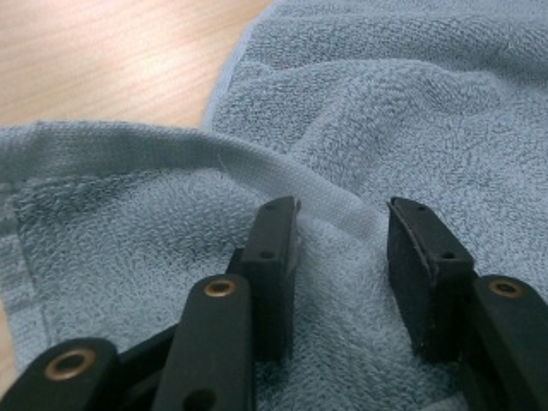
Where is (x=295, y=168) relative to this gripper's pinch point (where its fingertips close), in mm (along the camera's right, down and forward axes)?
(-13, -19, 4)

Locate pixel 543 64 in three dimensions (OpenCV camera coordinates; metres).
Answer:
(0.122, -0.064, 0.157)

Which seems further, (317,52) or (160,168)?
(317,52)

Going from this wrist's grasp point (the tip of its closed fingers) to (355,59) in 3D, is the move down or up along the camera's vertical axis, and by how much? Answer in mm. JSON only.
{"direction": "up", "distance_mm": 75}

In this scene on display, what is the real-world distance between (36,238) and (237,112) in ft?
0.255

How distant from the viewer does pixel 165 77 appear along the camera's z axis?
17.2cm

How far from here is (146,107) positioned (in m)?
0.163

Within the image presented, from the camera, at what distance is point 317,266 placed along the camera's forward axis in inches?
3.83

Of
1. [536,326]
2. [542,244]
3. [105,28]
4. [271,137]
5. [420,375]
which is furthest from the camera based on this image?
[105,28]

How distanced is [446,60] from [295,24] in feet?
0.239

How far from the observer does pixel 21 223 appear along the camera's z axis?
10.3cm

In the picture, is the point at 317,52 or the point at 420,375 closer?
the point at 420,375

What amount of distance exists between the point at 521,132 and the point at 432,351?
0.117 meters

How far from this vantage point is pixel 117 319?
9.3cm

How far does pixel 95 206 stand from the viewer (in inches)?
4.29

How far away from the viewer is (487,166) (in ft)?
0.433

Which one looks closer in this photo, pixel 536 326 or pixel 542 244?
pixel 536 326

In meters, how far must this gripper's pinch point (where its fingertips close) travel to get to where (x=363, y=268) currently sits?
0.018

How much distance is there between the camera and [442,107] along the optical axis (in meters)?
0.155

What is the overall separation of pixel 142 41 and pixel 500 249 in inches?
7.02

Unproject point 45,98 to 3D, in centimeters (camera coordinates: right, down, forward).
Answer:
(-9.5, -4.5, 16.4)

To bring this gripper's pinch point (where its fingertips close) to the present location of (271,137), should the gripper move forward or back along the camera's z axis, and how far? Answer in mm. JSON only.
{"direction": "forward", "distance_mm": 27}

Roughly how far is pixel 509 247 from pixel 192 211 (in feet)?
0.306

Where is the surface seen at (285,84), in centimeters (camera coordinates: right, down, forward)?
(0.5, -5.1, 15.7)

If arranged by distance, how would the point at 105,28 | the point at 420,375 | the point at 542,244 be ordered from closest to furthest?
the point at 420,375
the point at 542,244
the point at 105,28

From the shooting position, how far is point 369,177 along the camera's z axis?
0.417ft
